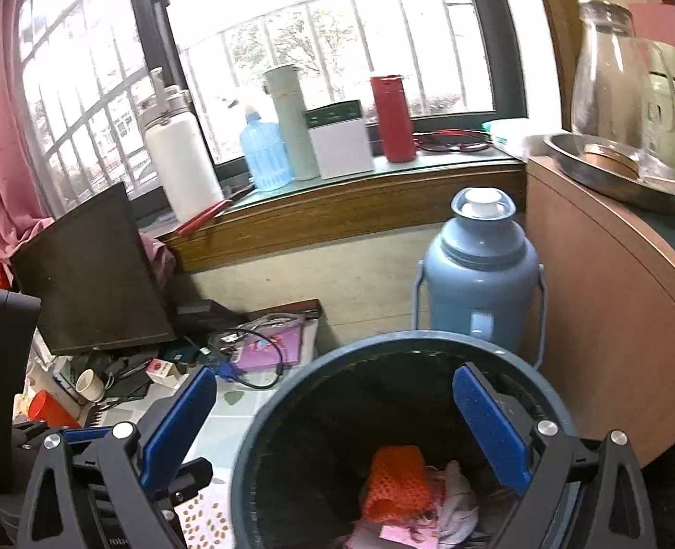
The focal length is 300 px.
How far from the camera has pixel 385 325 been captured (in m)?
0.616

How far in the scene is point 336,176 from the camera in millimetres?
471

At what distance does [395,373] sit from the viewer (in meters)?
0.283

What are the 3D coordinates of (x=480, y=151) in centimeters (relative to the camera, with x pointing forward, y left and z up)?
(43.9, -24.7, 21.5)

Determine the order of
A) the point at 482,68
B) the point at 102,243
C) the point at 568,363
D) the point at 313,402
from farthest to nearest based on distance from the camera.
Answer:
the point at 482,68 → the point at 102,243 → the point at 568,363 → the point at 313,402

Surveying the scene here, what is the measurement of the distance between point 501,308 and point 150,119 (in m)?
0.601

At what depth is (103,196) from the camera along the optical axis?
383 millimetres

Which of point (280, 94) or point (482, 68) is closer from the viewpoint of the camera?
point (280, 94)

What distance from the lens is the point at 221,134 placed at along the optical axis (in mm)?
633

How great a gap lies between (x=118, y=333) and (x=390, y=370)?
0.551 meters

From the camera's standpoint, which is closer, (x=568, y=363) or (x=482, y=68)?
(x=568, y=363)

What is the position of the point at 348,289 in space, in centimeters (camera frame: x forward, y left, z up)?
(56.9, -2.1, -2.8)

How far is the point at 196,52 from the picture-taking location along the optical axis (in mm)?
504

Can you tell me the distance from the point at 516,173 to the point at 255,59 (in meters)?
0.596

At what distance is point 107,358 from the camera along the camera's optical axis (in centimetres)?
57.9

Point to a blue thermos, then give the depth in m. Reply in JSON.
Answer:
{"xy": [478, 271], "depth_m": 0.294}

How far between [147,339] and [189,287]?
148mm

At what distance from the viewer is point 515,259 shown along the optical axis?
0.284 metres

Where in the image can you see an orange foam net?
(399, 482)
